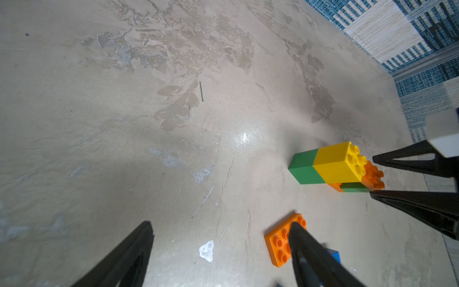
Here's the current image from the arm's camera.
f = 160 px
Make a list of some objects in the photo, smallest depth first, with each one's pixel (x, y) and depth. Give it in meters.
yellow toy brick: [343, 162], 0.177 m
orange toy brick: [276, 241], 0.181 m
orange toy brick: [371, 179], 0.198 m
green toy brick: [301, 166], 0.219 m

